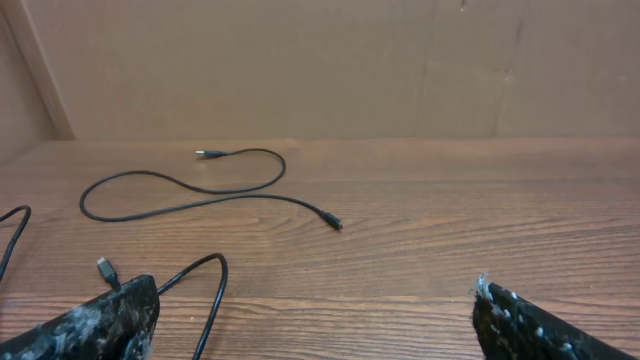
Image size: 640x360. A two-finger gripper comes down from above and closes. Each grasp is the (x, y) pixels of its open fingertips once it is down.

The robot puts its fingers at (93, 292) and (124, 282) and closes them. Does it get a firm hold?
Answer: No

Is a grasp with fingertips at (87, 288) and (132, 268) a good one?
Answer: Yes

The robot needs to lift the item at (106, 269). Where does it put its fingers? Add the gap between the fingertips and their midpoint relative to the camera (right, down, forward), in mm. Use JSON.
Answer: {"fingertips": [[91, 283], [126, 265]], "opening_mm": 33, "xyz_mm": [-213, 95, 324]}

